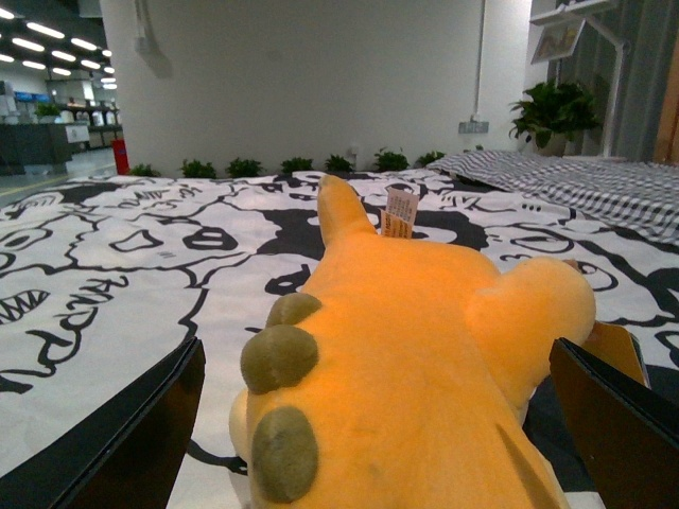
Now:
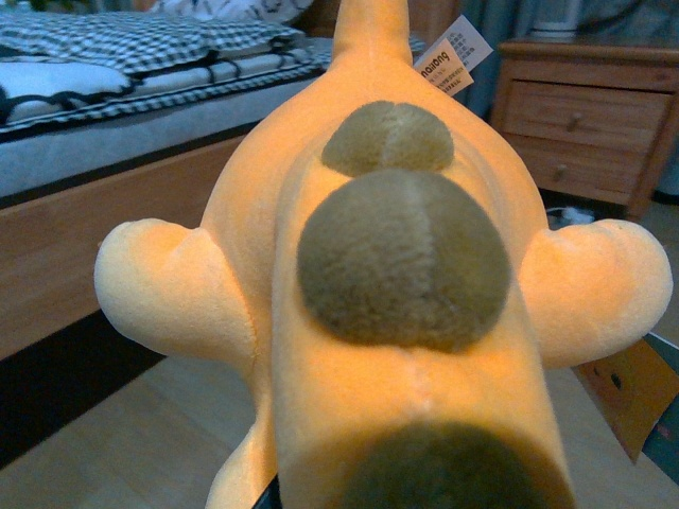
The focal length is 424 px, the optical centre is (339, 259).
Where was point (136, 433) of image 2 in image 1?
out of view
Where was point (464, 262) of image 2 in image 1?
moved
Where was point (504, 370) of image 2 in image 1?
moved
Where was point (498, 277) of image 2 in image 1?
moved
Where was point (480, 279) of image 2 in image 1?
moved
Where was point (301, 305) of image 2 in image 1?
moved
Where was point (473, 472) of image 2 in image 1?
on the gripper
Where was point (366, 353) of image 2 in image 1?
moved
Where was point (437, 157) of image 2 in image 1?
moved
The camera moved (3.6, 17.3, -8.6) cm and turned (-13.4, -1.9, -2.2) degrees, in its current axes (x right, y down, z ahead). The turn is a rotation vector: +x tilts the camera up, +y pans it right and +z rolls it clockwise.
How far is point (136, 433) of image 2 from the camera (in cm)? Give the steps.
Same point in image 1: out of view, so can't triangulate
Depth ≈ 71.7 cm
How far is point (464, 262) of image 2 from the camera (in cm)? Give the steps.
Same point in image 1: it moved, so can't triangulate
Depth ≈ 5.4 cm
